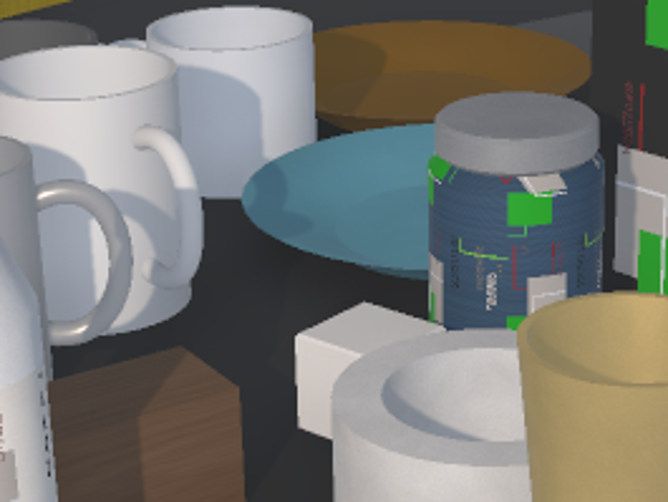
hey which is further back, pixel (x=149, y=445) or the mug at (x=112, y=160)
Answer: The mug at (x=112, y=160).
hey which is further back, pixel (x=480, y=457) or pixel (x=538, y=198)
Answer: Pixel (x=538, y=198).
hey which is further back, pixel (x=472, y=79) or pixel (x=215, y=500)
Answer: Pixel (x=472, y=79).
